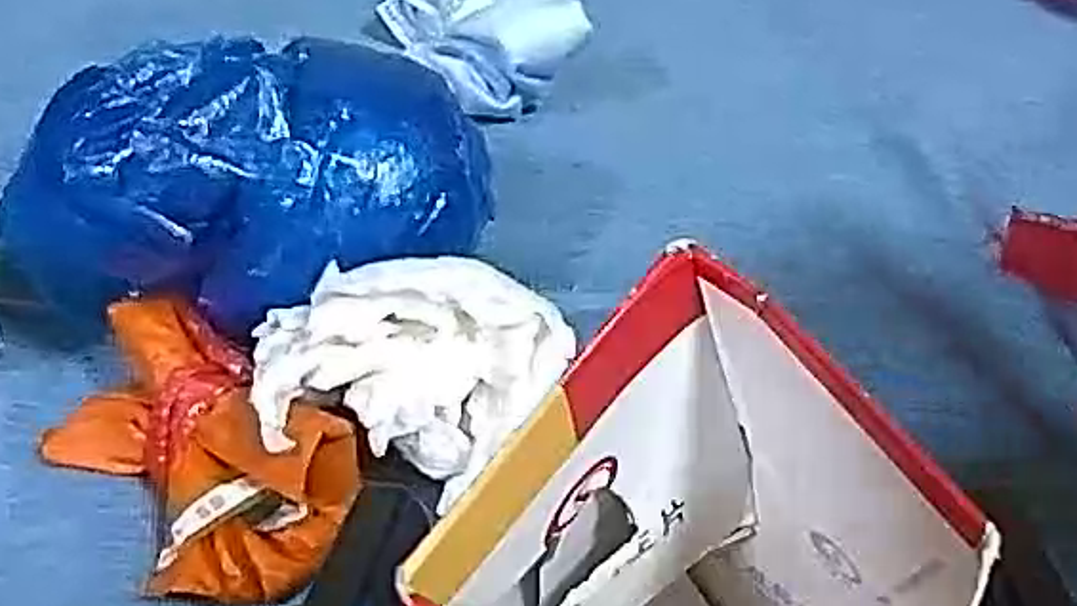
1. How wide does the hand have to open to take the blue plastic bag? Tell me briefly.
roughly 0.060 m
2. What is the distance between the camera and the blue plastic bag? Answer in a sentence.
It's about 0.210 m away.
